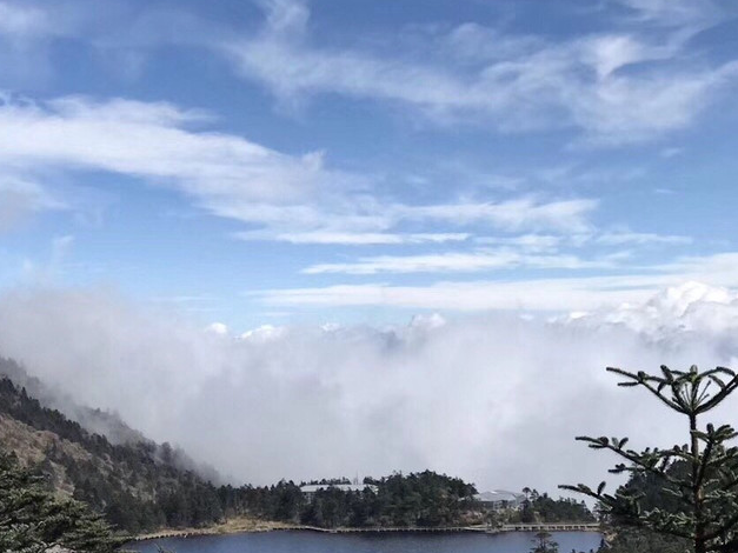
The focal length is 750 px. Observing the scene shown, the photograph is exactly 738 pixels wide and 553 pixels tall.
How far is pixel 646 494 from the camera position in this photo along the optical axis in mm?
6342

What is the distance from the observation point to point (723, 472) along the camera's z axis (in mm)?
6851

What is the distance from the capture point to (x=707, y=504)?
6910 millimetres

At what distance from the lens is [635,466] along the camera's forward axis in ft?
22.5

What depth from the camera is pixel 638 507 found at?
698 centimetres

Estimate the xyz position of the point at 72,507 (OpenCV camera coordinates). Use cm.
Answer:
(-1306, 1016, 3220)

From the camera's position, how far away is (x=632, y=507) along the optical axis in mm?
6923

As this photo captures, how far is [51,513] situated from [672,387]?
30121 millimetres

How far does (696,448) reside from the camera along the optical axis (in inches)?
265

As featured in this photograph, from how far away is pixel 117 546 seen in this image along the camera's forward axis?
38.8 metres

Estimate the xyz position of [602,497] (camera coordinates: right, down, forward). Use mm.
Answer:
(2106, 2008, 6909)

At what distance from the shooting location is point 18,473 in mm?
28649

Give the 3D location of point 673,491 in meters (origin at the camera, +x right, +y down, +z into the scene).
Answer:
(2.77, 1.96, 6.97)

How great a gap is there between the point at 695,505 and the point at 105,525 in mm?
34715
